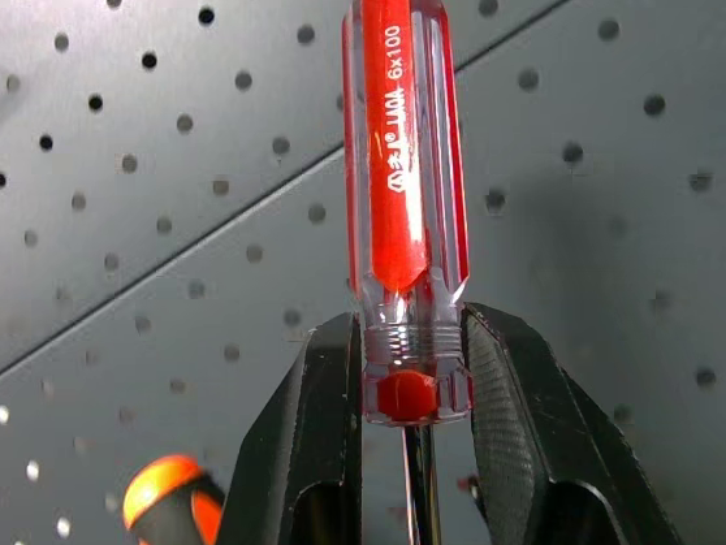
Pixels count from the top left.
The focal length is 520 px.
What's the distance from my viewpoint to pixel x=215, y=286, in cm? 20.4 cm
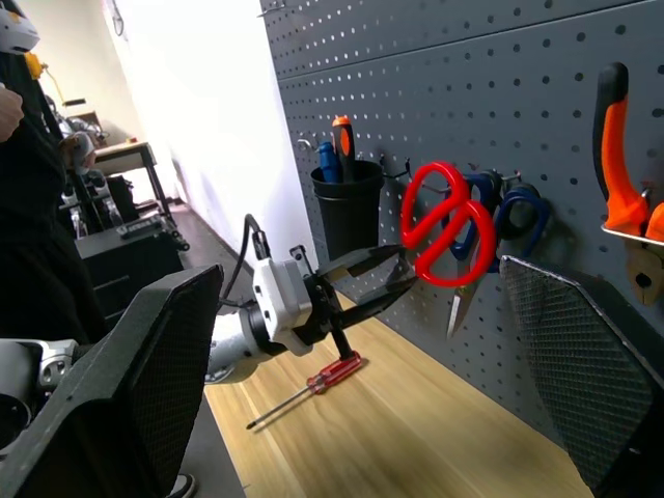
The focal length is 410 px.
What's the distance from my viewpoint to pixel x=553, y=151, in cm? 31.4 cm
